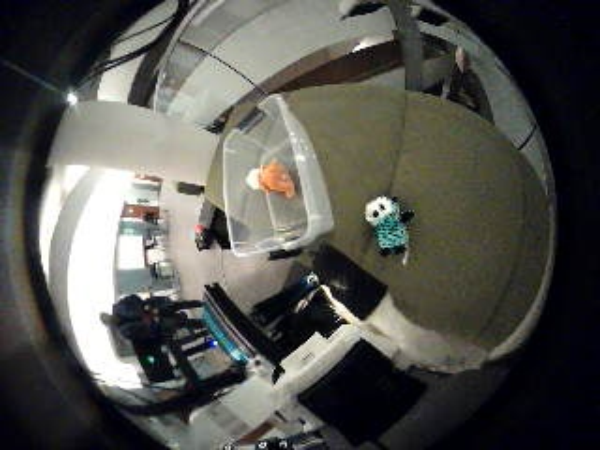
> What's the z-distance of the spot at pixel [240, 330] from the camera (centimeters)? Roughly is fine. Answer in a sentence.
The distance from the camera to the spot at pixel [240, 330] is 27 centimetres.
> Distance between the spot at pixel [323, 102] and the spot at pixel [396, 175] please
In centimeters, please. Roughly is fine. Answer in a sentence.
The actual distance between the spot at pixel [323, 102] and the spot at pixel [396, 175] is close to 42 centimetres.
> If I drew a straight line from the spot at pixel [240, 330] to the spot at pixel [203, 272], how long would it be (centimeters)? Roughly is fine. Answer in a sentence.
As the crow flies, the spot at pixel [240, 330] to the spot at pixel [203, 272] is 230 centimetres.
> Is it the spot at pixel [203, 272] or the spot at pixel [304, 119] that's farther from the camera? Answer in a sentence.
Of the spot at pixel [203, 272] and the spot at pixel [304, 119], the more remote from the camera is the spot at pixel [203, 272].
